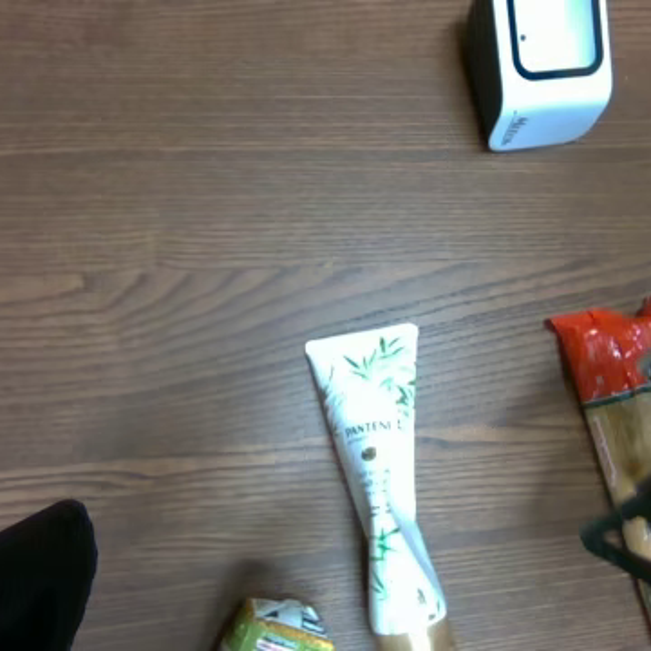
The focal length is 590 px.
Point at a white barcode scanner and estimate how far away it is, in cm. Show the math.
Location: (537, 38)
Edge pixels: (470, 77), (610, 66)
Apparent span = sqrt((610 - 470)**2 + (77 - 66)**2) = 140 px
Physical span ~ 10.3 cm
Distance = focal length * physical span / apparent span = 590 * 10.3 / 140 = 43.4 cm
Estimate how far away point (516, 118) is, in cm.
42.9
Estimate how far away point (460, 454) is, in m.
0.417
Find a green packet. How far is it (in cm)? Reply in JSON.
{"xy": [275, 624], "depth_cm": 33.4}
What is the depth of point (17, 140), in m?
0.399
